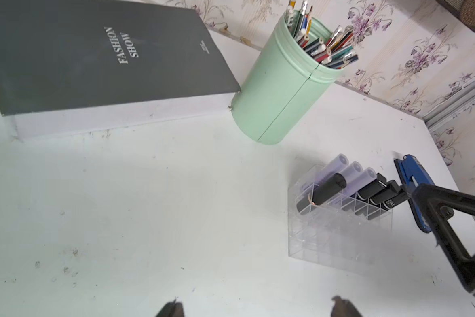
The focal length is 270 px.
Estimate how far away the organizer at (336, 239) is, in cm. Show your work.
Actual span ≈ 17.1 cm
Opposite edges: (287, 197), (375, 257)
Span in the image = √((375 − 287)² + (257 − 197)²) = 107 px
Depth = focal length × actual span / span in the image = 270 × 17.1 / 107 = 43.1 cm
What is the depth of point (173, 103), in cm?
35.1
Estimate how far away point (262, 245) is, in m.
0.347
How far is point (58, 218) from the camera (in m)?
0.256
